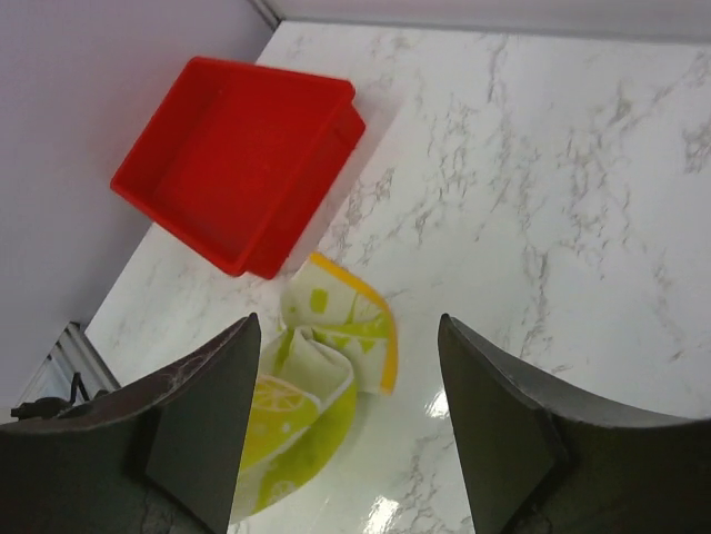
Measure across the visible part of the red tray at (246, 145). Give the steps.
Actual span: about 28.7 cm
Edge pixels: (185, 241), (290, 71)
Apparent span = sqrt((290 - 185)^2 + (241 - 71)^2) = 200 px
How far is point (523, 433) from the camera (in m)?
0.078
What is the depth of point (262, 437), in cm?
36.6
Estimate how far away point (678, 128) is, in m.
0.409
